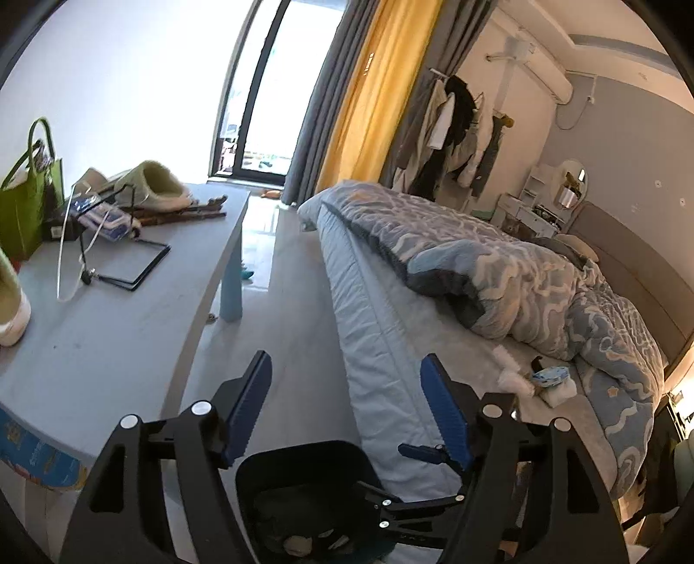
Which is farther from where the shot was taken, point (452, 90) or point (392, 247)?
point (452, 90)

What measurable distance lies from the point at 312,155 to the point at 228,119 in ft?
2.746

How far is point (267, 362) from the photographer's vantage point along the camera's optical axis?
0.350 ft

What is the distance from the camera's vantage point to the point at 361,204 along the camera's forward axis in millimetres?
807

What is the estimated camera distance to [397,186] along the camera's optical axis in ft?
5.870

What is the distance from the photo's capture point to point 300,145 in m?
1.619

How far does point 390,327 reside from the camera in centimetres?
49.6

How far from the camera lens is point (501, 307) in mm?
393

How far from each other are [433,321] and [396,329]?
0.068 metres

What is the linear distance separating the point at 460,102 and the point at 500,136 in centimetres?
49.0

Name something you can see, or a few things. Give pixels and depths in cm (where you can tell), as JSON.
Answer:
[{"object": "green bag", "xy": [21, 208]}, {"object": "small blue packet", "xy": [550, 373], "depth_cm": 35.7}, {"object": "bin", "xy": [277, 485], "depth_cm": 46.3}, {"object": "rumpled quilt", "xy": [499, 269], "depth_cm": 39.1}, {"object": "grey table", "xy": [109, 338]}]

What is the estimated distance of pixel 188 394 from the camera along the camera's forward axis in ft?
2.008

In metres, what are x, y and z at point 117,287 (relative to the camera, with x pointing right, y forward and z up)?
(-0.319, 0.272, 0.001)

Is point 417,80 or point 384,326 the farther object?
point 417,80

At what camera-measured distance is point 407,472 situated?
0.318 meters

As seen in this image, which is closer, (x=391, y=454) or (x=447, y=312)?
(x=391, y=454)

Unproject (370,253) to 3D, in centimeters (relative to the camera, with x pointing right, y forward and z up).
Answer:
(6.5, 67.5, 8.9)

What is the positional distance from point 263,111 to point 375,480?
2.322 metres
